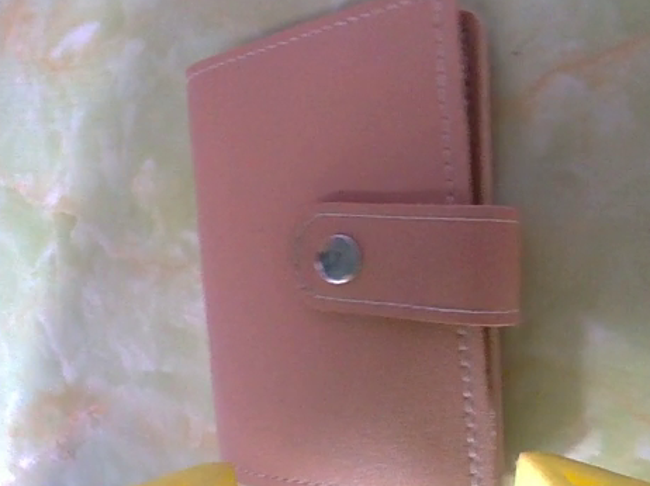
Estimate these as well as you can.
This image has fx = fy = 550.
(1) I'm trying to tell which is farther from the camera, the spot at pixel x=79, y=276 or the spot at pixel x=598, y=430.
Solution: spot at pixel x=79, y=276
(2) How much further away from here is the spot at pixel x=41, y=384 than the spot at pixel x=633, y=180? Use centimeters. Number only.
Solution: 12.8
(3) i need the depth for the spot at pixel x=502, y=108
Use centimeters. Number only.
Solution: 11.1
(4) what's the real distance the spot at pixel x=598, y=430 to the spot at pixel x=79, y=276
Use centimeters. Number only.
Solution: 17.8
